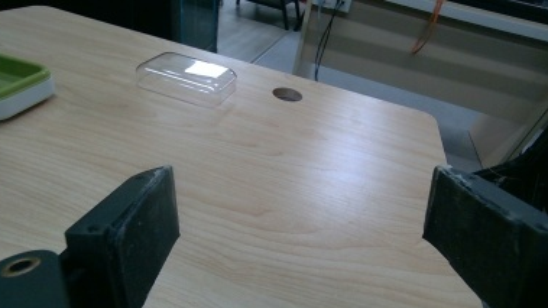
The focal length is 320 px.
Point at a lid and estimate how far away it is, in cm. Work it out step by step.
Pixel: (187, 78)
Edge pixels: (139, 65), (232, 92)
Apparent span = √((232 − 139)² + (92 − 65)²) = 97 px
True span ≈ 13.0 cm
Depth = focal length × true span ÷ apparent span = 320 × 13.0 ÷ 97 = 42.9 cm
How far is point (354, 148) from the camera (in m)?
0.401
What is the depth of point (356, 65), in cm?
169.8
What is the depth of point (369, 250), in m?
0.274
